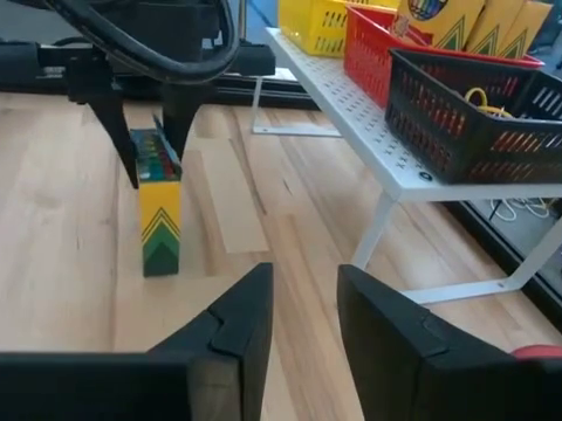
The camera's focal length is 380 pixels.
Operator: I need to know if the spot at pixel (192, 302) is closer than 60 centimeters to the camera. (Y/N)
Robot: Y
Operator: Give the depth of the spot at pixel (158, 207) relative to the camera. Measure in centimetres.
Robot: 26.4
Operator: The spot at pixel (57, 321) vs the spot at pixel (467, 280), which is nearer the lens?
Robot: spot at pixel (57, 321)
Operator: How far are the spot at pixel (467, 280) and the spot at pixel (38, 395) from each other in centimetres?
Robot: 41.6
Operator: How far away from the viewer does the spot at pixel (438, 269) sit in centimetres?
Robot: 39.1
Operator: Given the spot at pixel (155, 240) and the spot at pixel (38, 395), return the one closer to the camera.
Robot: spot at pixel (38, 395)
